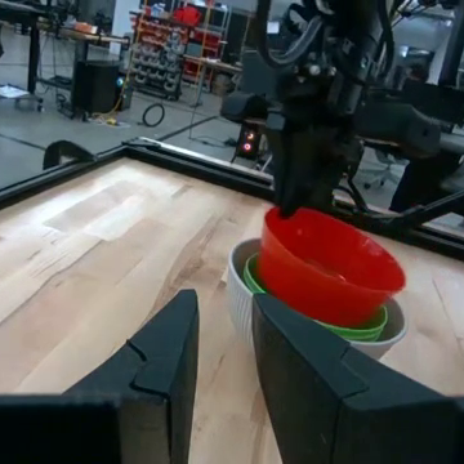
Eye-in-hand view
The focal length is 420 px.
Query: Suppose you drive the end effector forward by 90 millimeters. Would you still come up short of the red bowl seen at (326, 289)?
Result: Yes
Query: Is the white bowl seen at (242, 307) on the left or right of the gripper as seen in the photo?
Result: Right
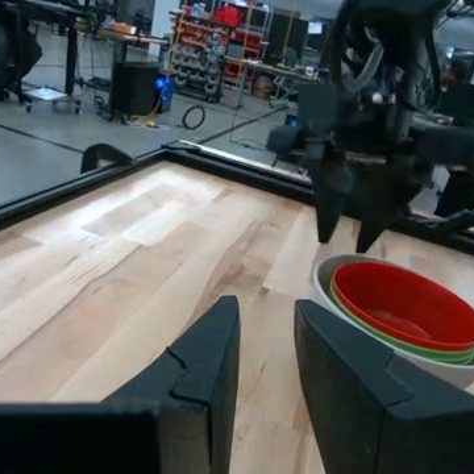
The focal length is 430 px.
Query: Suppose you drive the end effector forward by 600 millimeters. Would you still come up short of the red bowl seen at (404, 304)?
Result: No
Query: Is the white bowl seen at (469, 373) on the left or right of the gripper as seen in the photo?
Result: Right
